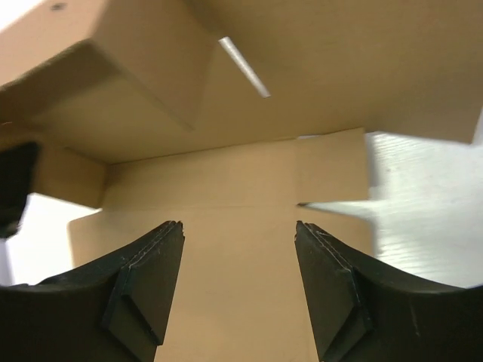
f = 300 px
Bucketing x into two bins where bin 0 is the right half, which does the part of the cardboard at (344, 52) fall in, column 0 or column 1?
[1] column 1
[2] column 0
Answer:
[2] column 0
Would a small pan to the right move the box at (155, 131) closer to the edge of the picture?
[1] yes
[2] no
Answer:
[1] yes
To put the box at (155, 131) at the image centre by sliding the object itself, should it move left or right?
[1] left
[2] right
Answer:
[2] right
